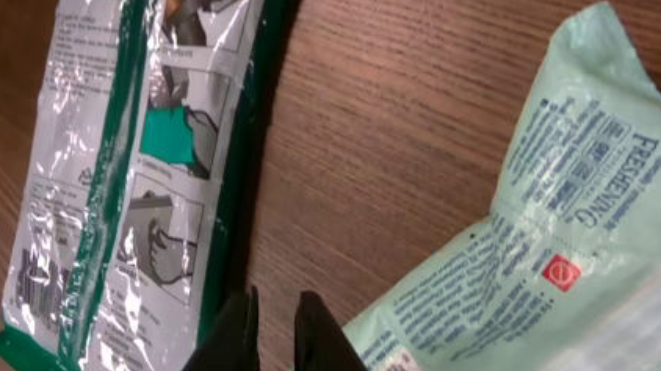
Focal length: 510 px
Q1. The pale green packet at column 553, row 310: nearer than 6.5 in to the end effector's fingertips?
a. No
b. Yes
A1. b. Yes

